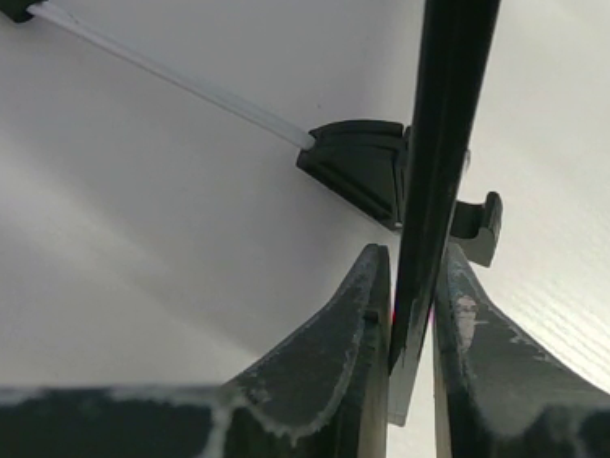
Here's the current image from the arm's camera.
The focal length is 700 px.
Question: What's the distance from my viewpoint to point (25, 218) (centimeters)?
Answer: approximately 17.7 centimeters

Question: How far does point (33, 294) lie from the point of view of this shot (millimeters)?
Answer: approximately 173 millimeters

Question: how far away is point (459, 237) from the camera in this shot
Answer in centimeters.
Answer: approximately 23.1 centimeters

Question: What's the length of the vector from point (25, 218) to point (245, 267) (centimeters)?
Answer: approximately 5.7 centimeters

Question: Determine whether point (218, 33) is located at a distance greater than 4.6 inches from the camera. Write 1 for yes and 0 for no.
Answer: 1

